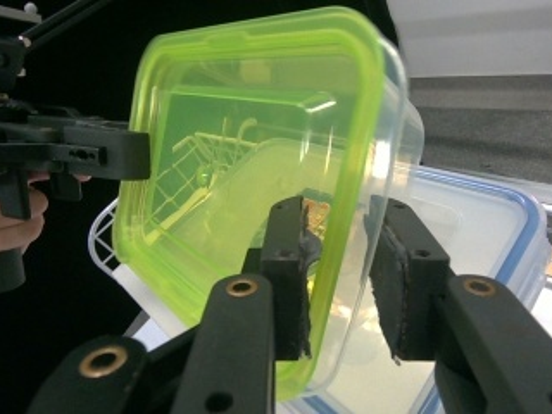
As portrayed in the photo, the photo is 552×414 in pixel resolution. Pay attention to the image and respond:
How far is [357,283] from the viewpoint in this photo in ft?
0.318

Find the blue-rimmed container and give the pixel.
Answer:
[478,226]

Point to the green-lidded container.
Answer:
[237,130]

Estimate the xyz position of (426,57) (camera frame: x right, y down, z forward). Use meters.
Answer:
(0.704, -0.695, 1.688)

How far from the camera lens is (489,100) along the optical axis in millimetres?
1537

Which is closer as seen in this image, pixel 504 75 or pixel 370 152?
pixel 370 152

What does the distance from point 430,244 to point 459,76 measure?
1968 mm

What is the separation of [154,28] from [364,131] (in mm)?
1255

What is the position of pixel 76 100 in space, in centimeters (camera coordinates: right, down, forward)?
(-55.6, -29.8, 109.3)

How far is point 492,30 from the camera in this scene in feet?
4.606

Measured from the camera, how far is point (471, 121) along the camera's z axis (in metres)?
1.511

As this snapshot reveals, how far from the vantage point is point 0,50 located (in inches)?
8.66

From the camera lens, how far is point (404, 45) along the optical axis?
171.4 cm

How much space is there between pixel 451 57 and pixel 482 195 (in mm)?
1732

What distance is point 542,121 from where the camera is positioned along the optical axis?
4.373 feet

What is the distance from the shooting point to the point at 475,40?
58.27 inches

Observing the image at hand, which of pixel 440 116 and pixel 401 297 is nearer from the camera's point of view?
pixel 401 297

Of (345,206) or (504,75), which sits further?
(504,75)
